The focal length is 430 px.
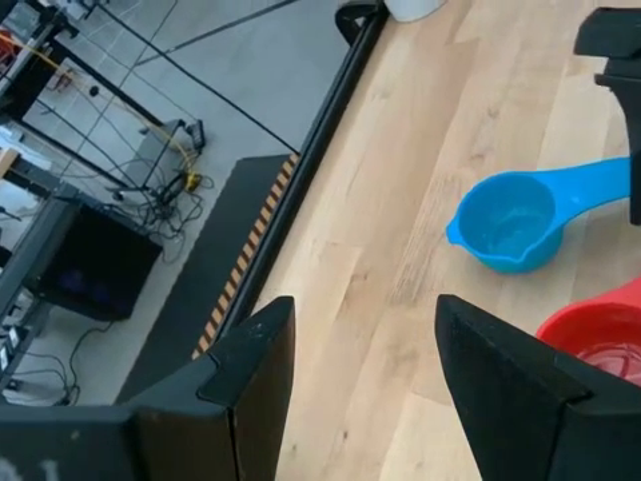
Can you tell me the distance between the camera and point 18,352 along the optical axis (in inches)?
98.73

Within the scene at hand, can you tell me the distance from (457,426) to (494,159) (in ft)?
0.751

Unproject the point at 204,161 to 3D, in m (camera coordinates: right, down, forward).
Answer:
(-0.721, -0.496, 2.717)

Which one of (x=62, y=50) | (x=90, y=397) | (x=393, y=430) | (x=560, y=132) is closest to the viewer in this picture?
(x=393, y=430)

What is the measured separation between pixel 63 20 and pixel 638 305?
2822mm

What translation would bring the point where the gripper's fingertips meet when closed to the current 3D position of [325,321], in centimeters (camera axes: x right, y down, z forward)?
(-0.7, 5.7, 30.2)

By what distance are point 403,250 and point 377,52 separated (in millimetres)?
322

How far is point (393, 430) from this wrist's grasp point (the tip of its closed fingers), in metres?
0.248

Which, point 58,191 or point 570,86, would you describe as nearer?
point 570,86

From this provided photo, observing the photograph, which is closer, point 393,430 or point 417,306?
point 393,430

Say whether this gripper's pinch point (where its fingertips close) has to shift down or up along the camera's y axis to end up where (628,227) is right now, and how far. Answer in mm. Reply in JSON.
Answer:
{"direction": "up", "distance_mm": 29}

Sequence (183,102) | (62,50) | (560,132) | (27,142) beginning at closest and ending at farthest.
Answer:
(560,132)
(62,50)
(27,142)
(183,102)

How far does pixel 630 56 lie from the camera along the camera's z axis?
0.193 meters

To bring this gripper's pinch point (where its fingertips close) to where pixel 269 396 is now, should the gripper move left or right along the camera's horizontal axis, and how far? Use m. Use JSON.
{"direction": "left", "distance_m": 0.021}

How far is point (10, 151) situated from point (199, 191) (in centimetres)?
93.8

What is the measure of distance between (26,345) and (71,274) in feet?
2.367

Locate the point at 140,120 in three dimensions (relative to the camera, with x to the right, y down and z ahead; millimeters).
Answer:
(-1251, -832, 3027)

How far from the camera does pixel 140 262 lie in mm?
2442

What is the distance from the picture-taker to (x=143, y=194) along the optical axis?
9.107 ft

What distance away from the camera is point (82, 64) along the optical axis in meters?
2.584

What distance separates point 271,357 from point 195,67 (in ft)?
13.282

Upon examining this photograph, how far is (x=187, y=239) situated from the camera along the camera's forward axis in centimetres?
236.1

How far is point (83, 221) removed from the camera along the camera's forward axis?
221.8 centimetres

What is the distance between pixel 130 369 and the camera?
210.9 cm

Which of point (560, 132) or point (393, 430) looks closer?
point (393, 430)

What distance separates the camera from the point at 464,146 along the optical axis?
41.5 centimetres

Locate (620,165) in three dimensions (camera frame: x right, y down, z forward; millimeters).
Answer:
(196, -49, 278)
